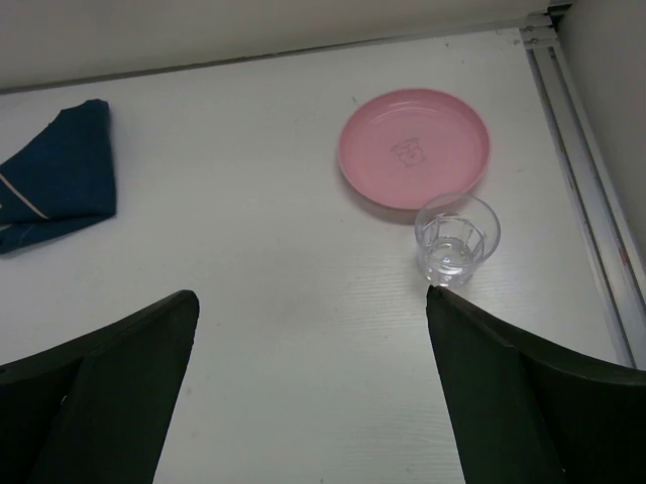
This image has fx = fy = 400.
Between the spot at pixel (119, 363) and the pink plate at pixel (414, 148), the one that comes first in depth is the spot at pixel (119, 363).
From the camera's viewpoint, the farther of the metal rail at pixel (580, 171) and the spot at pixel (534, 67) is the spot at pixel (534, 67).
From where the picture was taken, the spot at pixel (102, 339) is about 0.095m away.
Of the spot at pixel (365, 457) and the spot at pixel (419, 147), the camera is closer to the spot at pixel (365, 457).
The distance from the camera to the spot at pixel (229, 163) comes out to 0.587m.
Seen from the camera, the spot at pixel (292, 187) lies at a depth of 0.553m.
